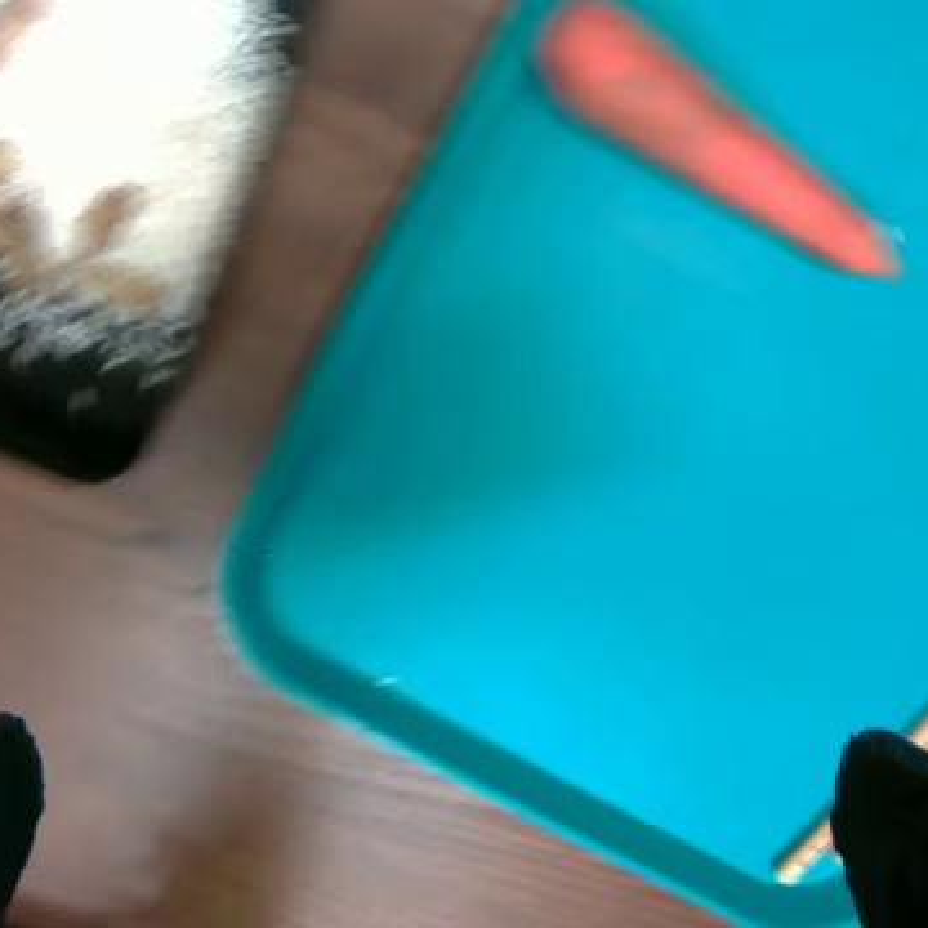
Along the tool axis, the teal serving tray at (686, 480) sits beyond the tool tip by nineteen centimetres.
To bring the tool in line with the teal serving tray, nudge it right.
